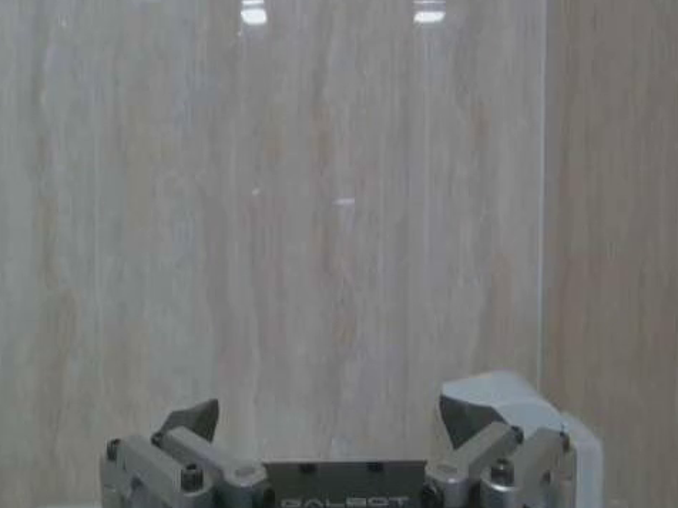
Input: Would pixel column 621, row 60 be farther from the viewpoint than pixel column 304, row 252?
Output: No.
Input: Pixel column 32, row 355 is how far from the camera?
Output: 61.0 cm.
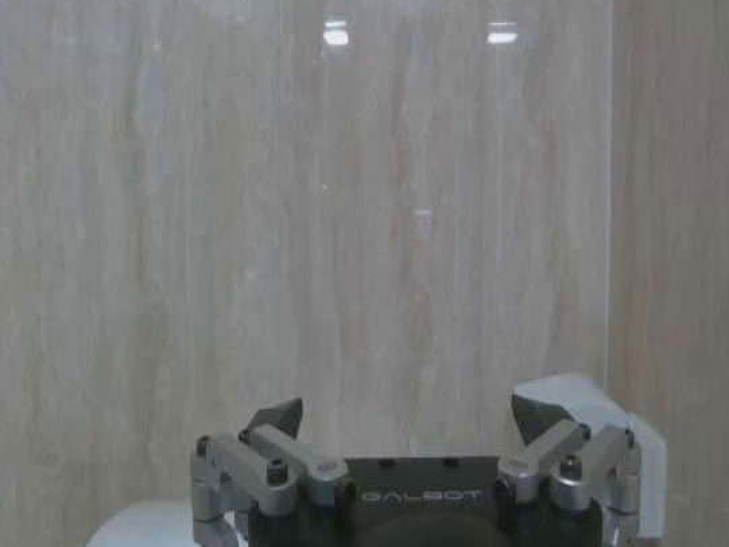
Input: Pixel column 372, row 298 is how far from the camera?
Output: 60.8 cm.
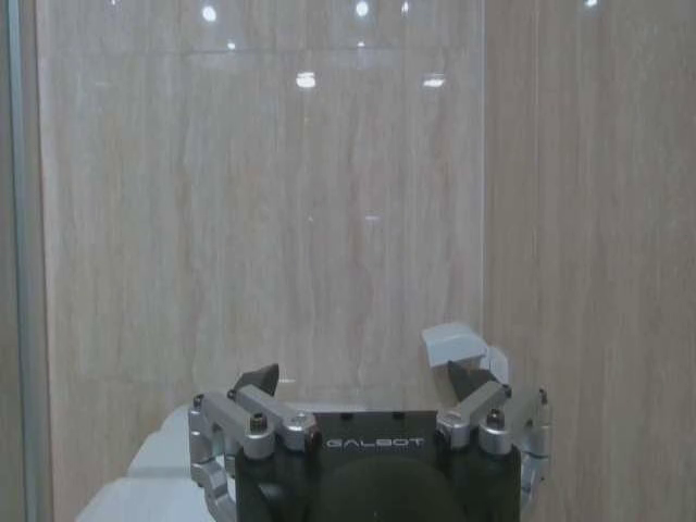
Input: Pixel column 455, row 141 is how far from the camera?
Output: 76.1 cm.
